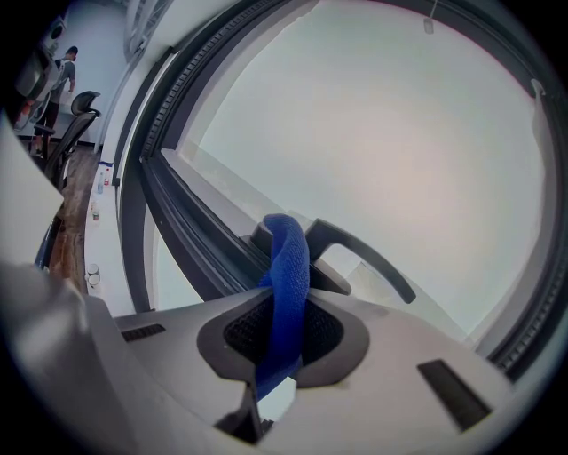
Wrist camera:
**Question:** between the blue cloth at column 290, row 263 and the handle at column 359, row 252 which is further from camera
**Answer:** handle

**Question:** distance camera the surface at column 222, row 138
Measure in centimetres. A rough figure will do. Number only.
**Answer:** 20

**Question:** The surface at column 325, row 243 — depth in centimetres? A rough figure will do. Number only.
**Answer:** 12

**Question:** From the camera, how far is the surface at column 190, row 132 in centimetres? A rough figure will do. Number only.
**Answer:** 24

